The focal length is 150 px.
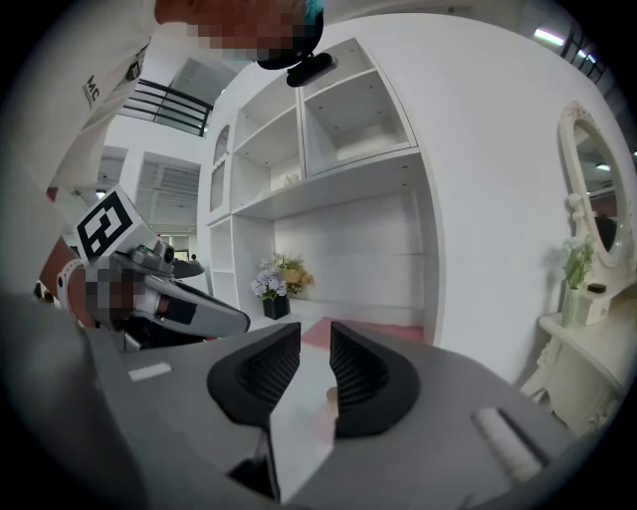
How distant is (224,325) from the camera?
11.5cm

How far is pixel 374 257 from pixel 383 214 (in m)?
0.165

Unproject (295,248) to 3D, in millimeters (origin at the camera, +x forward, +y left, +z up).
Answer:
(728, 115, 12)

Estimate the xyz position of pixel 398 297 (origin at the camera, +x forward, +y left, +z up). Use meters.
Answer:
(0.505, -0.295, -0.171)

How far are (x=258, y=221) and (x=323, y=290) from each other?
1.510 ft

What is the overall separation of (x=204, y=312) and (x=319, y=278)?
58.2 cm

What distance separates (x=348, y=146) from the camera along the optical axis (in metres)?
0.555

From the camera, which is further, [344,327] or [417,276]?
[417,276]

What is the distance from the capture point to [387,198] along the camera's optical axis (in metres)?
0.514

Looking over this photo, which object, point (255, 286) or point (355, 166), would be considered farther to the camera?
point (255, 286)

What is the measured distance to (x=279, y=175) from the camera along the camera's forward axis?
72.9cm

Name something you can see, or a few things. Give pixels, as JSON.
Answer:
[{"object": "container", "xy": [330, 397]}]

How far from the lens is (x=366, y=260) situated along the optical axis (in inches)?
22.35

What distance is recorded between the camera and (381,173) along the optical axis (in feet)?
1.197

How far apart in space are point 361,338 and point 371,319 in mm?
560

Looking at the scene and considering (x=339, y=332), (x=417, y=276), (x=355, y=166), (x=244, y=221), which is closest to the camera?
(x=339, y=332)

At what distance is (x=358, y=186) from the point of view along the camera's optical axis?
44.3cm

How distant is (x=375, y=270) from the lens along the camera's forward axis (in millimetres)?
552
